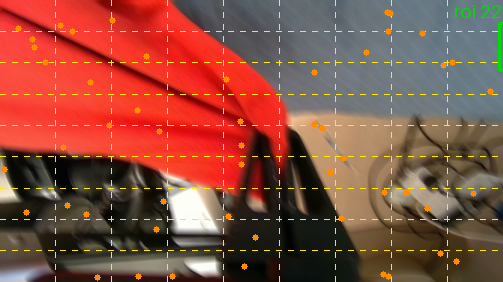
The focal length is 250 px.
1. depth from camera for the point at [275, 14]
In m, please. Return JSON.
{"answer_m": 0.135}
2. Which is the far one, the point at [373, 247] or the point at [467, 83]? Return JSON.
{"answer": "point at [373, 247]"}
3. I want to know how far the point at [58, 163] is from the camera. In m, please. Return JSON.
{"answer_m": 0.513}
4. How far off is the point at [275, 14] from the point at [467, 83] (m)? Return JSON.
{"answer_m": 0.133}
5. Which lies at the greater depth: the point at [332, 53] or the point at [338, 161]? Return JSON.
{"answer": "point at [338, 161]"}
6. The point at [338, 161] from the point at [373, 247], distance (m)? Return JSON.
{"answer_m": 0.348}
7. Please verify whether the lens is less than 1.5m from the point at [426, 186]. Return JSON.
{"answer": true}
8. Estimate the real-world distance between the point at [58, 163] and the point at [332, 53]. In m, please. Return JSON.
{"answer_m": 0.584}
